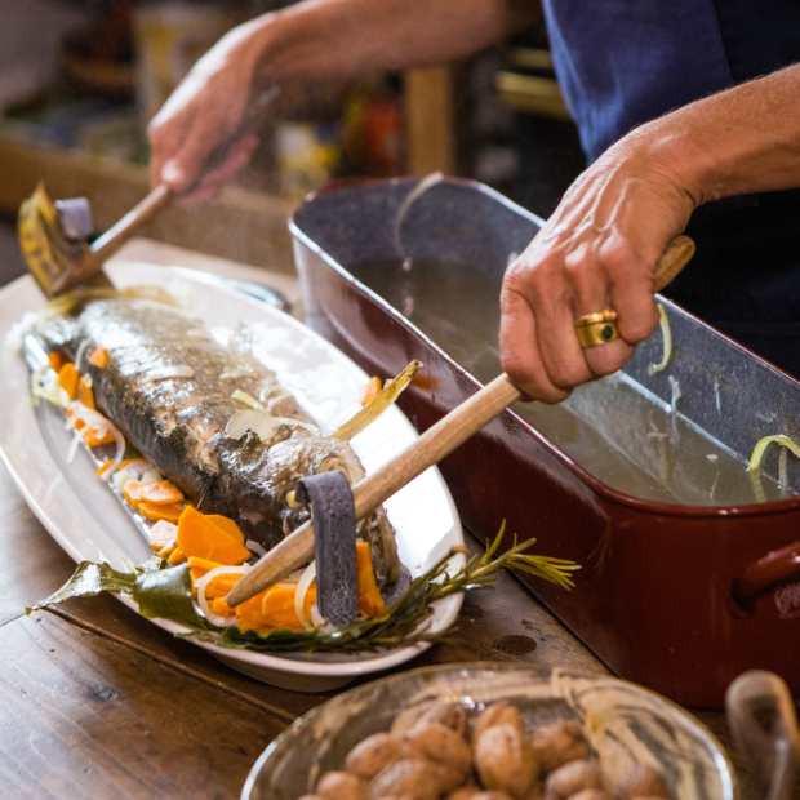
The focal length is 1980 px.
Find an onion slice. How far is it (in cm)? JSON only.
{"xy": [666, 342], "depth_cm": 131.5}
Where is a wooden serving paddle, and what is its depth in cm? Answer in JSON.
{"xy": [420, 453], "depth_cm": 108.0}
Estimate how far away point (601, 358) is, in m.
1.082
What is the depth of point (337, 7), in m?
1.707
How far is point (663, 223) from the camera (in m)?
1.107
